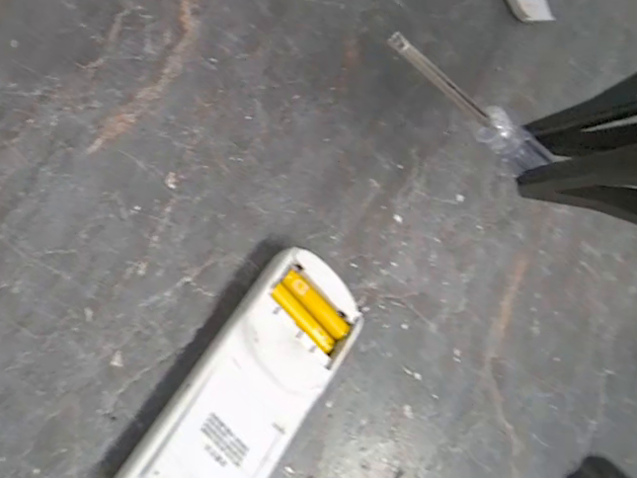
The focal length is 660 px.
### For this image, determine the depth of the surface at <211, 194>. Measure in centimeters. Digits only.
35.6

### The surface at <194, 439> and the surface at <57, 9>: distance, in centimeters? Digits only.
21.5

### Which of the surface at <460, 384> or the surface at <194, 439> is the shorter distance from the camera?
surface at <194, 439>

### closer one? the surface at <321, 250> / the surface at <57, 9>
surface at <57, 9>

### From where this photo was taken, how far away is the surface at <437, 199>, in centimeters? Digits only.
43.5

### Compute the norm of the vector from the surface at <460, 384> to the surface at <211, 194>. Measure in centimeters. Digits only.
17.9

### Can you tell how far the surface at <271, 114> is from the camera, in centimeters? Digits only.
38.5

